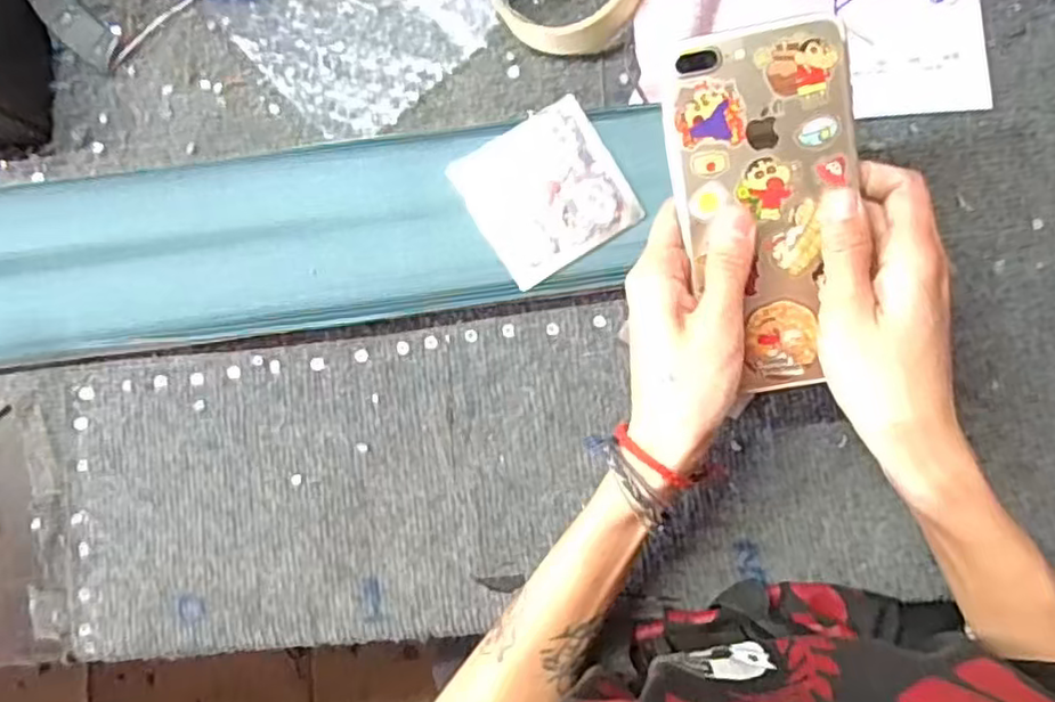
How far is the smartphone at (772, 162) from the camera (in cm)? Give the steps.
Opposite edges: (750, 27), (784, 390)
True size parallel to the image plane ≈ 15.6 cm
Size in pixels = √((784 − 750)² + (390 − 27)²) = 365 px
Focal length ≈ 750 px
Distance = focal length × true size ÷ size in pixels = 750 × 15.6 ÷ 365 = 32.1 cm
